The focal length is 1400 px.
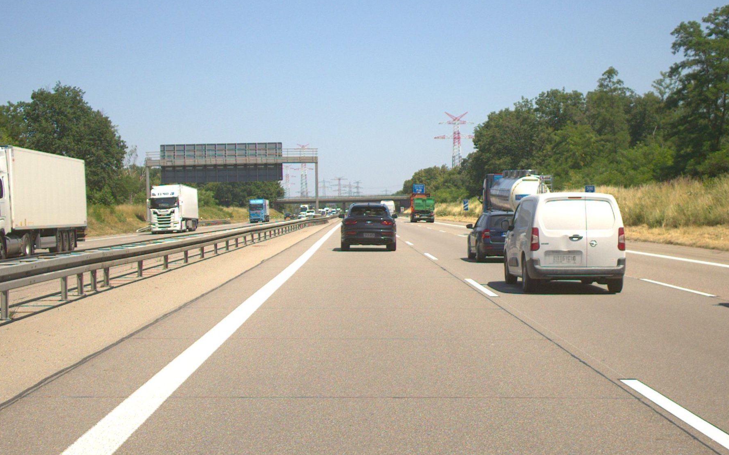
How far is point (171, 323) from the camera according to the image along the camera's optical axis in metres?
18.1

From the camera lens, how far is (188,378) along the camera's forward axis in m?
12.4

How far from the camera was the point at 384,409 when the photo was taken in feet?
34.9

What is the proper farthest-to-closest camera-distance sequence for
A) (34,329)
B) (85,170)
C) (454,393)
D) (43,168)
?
(85,170), (43,168), (34,329), (454,393)

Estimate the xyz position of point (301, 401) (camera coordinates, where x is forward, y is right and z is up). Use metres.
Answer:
(11.04, -0.50, -1.37)

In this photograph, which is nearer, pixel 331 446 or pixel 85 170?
pixel 331 446

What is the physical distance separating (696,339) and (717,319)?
3107 mm

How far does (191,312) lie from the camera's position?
19874 millimetres

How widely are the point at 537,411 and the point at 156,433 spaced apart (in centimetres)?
289

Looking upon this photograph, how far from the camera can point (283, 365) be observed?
44.0 feet

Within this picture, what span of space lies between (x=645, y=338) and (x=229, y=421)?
7.69 m

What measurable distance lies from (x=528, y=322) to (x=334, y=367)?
591 centimetres

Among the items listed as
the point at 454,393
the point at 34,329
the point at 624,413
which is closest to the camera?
the point at 624,413

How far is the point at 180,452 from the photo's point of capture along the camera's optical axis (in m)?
8.80

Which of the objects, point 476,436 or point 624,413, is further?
point 624,413

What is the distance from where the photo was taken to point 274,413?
10.3 m

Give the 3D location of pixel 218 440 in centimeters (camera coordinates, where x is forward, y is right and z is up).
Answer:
(912, -95, -138)

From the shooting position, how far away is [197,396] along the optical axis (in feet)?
37.2

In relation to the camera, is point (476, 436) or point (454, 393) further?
point (454, 393)

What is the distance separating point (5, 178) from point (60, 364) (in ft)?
119

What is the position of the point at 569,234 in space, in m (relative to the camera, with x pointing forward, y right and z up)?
(23.29, 3.41, -0.12)

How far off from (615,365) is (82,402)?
5.39m

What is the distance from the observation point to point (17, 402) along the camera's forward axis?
1090 cm
